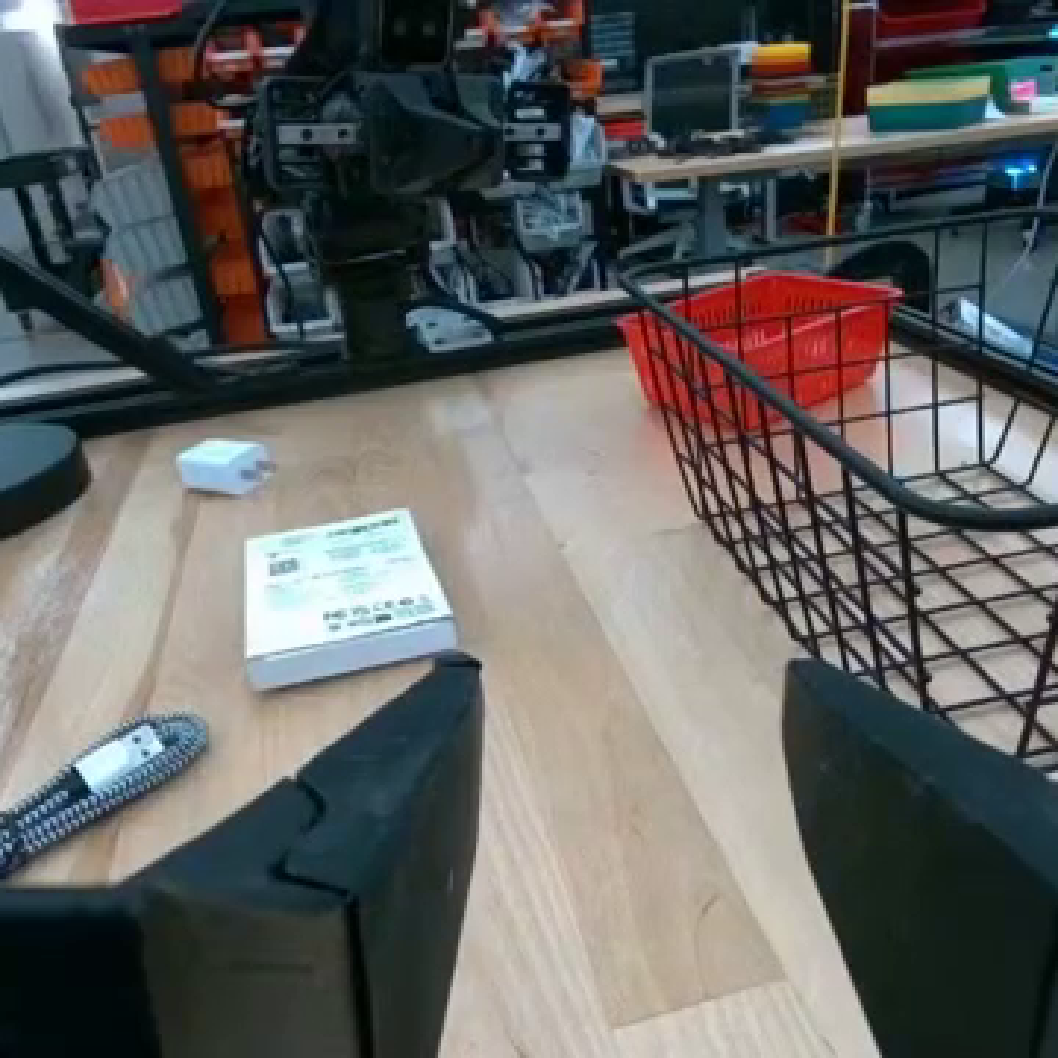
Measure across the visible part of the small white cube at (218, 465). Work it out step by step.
Physical span ≈ 5.6 cm
Endpoints: (177, 461), (271, 472)
Apparent span = √((271 - 177)² + (472 - 461)²) = 95 px
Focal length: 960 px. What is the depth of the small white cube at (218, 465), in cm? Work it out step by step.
Depth = focal length × physical span / apparent span = 960 × 5.6 / 95 = 56.6 cm
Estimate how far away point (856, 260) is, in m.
0.78
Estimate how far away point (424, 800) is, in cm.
7.5
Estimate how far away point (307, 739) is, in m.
0.36
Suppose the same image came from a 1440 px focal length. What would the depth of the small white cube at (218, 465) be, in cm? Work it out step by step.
Depth = focal length × physical span / apparent span = 1440 × 5.6 / 95 = 84.9 cm
